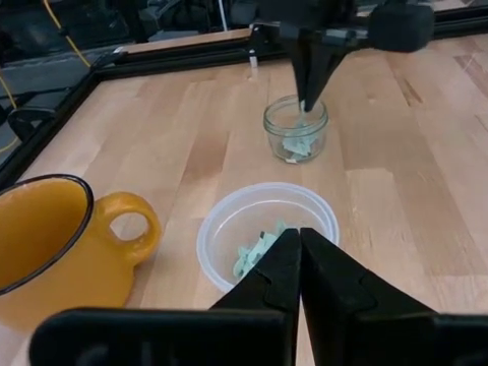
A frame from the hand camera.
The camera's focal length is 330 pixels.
Query: So which is further, the small jar located at (294, 127) or the amber mug located at (33, 259)?
Result: the small jar
Query: Is the breadth of the small jar located at (294, 127) smaller than 10 centimetres? Reply YES or NO.
Result: YES
